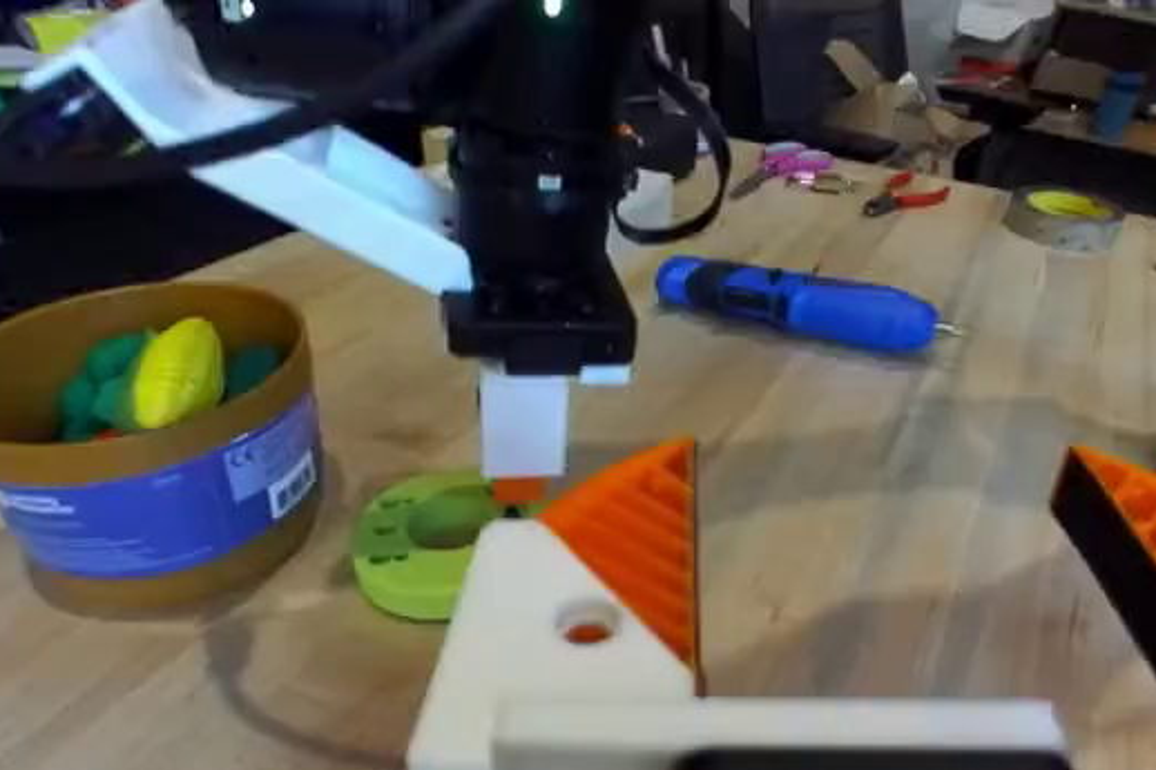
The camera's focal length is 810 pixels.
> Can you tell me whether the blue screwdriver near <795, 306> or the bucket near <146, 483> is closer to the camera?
The bucket
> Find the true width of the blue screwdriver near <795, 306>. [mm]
44 millimeters
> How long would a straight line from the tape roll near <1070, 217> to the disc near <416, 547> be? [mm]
670 millimeters
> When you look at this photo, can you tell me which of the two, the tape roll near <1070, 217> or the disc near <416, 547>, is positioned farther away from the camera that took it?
The tape roll
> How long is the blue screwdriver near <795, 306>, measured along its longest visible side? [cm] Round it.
20 centimeters
